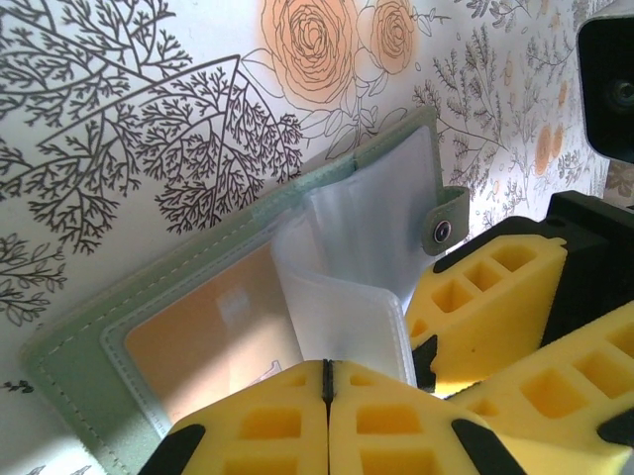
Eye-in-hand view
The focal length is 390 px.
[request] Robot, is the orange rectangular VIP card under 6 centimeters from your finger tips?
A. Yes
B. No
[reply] A
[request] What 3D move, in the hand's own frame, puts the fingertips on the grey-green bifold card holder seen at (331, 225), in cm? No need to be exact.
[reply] right 0 centimeters, then up 2 centimeters, then forward 5 centimeters
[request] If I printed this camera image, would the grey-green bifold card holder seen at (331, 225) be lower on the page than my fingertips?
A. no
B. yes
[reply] A
